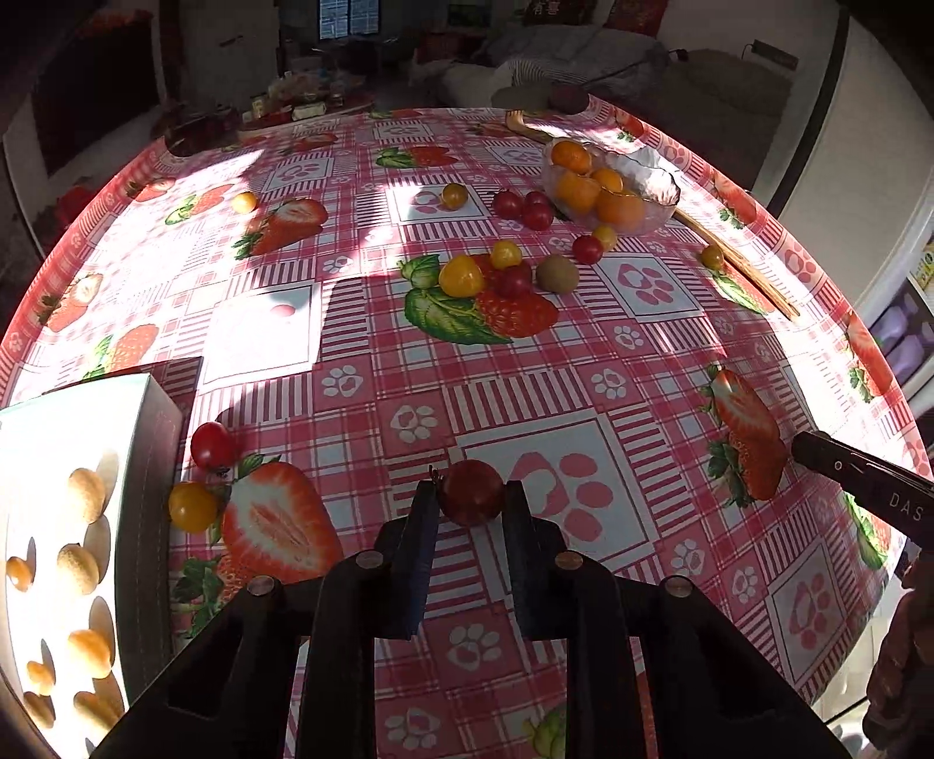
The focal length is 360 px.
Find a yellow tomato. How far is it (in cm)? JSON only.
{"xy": [462, 276], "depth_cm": 18.4}
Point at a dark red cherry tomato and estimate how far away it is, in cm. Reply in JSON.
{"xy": [471, 493], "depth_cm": 11.3}
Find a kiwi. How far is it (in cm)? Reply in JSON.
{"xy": [556, 272], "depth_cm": 19.2}
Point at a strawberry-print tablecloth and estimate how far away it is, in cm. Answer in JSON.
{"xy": [584, 361], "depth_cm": 17.9}
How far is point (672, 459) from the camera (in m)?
0.15
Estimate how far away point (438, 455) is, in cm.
14.5
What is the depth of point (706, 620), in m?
0.05
